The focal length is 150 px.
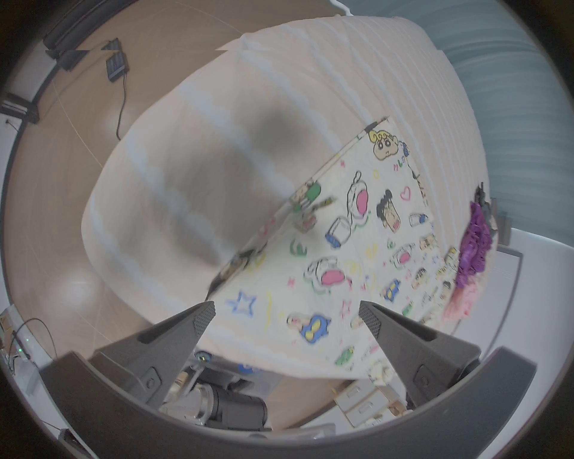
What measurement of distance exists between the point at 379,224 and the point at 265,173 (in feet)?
0.516

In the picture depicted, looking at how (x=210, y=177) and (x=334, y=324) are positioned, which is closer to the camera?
(x=210, y=177)

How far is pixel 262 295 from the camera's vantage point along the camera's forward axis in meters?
0.130

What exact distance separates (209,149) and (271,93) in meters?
0.083

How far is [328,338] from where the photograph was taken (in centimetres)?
16.9

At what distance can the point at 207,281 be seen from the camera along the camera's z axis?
12.9cm

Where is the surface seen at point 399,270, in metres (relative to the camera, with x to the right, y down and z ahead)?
(0.190, 0.069, 0.220)

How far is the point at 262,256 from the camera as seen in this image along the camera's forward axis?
0.129m

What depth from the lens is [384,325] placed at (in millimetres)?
63

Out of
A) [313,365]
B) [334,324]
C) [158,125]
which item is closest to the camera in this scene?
[158,125]

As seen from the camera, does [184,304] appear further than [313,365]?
No

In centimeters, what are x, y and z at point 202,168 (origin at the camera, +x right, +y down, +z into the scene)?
(-6.9, -5.0, 11.5)

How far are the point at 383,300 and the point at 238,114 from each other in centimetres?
31.6

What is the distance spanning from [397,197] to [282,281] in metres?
0.195

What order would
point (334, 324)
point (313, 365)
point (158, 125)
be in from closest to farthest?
point (158, 125) → point (334, 324) → point (313, 365)

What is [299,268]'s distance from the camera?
0.143 meters

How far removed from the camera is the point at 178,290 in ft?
0.398

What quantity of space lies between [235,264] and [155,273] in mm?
77

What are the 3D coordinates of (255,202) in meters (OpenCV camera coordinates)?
(-0.027, -0.024, 0.134)

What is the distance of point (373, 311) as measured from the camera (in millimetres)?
74

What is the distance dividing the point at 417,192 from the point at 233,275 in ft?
0.957

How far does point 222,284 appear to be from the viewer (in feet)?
0.401

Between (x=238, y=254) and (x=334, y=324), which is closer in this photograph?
(x=238, y=254)
